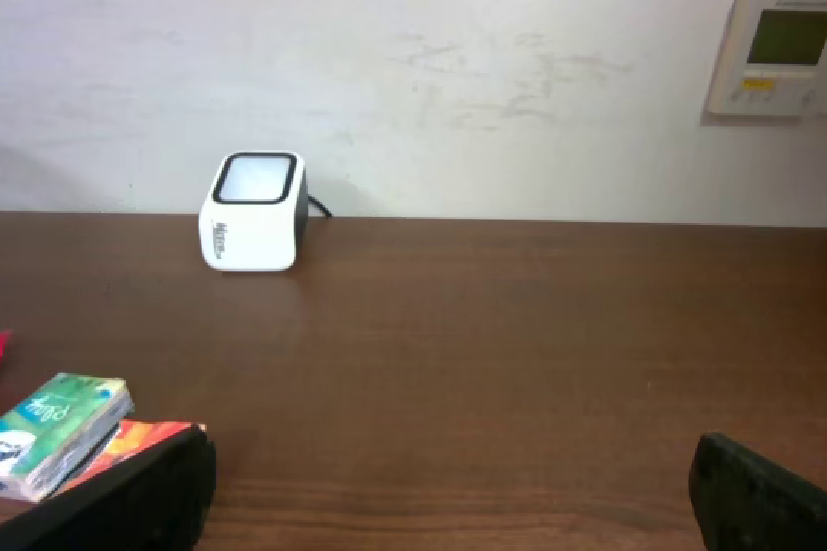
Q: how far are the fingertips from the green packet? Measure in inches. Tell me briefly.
Distance from the fingertips to the green packet: 11.3 in.
